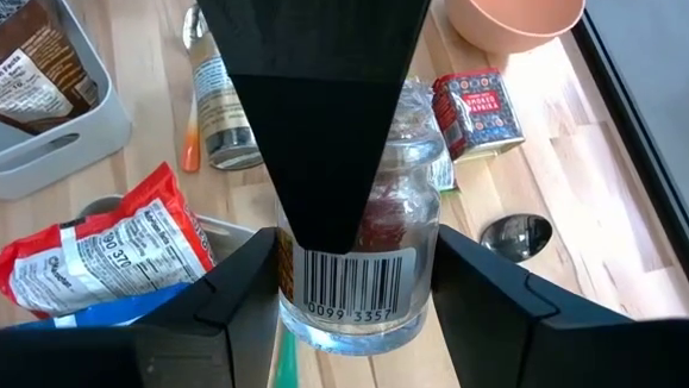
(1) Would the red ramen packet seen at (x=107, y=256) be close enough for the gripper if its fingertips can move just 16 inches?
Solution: Yep.
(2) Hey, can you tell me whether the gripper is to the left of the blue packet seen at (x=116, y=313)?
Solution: Nope.
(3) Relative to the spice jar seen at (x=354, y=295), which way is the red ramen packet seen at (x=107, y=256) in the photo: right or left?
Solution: Left.
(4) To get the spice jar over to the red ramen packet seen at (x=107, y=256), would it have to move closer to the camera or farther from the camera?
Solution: Farther.
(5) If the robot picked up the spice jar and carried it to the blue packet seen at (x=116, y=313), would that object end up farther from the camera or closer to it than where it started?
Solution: Farther.
